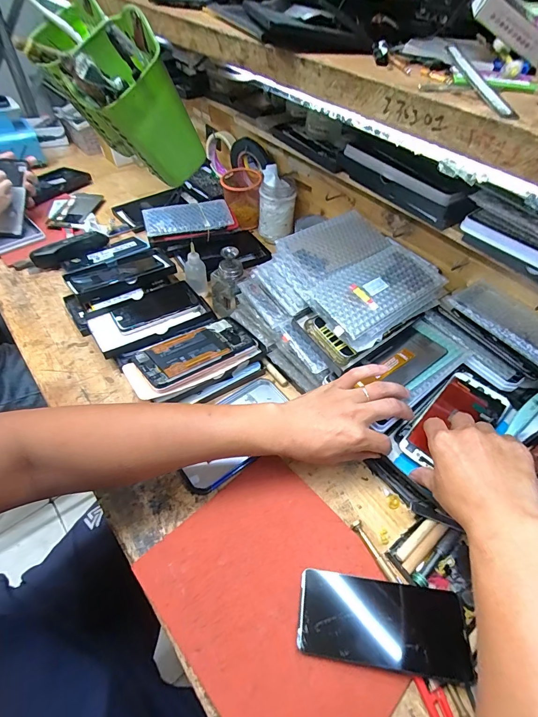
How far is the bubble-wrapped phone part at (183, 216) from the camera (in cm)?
73.8
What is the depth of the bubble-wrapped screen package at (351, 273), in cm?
49.8
